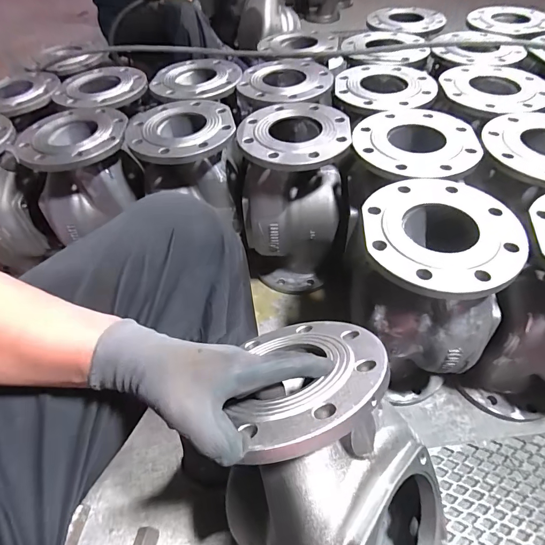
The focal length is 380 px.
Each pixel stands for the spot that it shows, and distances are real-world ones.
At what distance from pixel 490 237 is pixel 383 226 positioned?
135 millimetres

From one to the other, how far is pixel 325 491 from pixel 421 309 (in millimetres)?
294

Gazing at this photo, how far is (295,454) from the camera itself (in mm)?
300

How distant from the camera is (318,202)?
0.75m

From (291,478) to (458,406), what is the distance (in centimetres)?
51.8

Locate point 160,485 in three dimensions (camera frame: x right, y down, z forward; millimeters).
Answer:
(-196, 374, 664)

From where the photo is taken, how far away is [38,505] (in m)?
0.33

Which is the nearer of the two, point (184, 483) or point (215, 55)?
point (184, 483)

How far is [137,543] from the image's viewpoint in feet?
1.96

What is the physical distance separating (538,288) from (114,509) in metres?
0.76

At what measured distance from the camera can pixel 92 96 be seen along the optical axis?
82.9 cm

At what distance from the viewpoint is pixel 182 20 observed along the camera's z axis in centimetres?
104.8

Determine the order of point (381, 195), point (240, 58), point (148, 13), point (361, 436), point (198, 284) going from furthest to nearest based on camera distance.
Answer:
point (148, 13), point (240, 58), point (381, 195), point (198, 284), point (361, 436)

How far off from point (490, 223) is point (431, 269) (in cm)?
12.6

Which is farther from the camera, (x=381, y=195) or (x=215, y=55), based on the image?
(x=215, y=55)

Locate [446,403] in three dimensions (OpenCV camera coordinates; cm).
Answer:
(33.2, 25.1, 72.1)

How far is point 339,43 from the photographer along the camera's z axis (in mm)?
938

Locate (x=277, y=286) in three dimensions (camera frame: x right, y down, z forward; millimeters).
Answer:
(11, 34, 912)

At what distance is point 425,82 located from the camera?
775mm

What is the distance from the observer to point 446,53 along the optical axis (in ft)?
2.80

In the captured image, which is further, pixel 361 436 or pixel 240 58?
pixel 240 58

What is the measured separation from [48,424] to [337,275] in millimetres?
683

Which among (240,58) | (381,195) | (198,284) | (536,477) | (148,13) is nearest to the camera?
(198,284)
